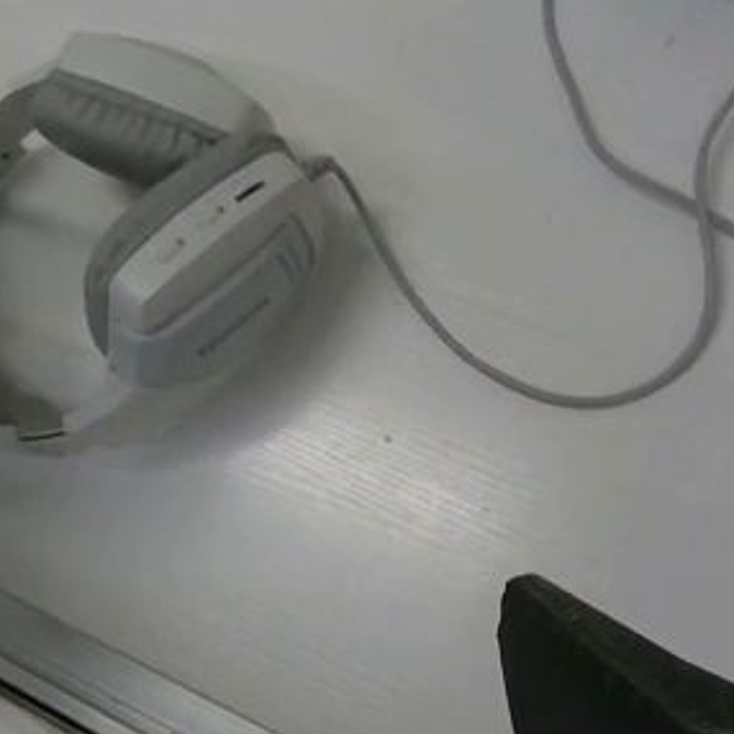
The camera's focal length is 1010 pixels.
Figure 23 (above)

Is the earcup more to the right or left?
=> Left
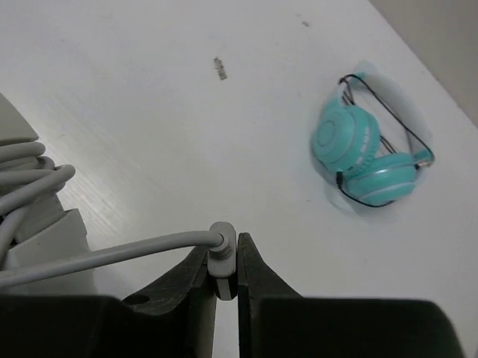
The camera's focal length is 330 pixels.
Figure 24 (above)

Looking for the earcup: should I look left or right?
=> Right
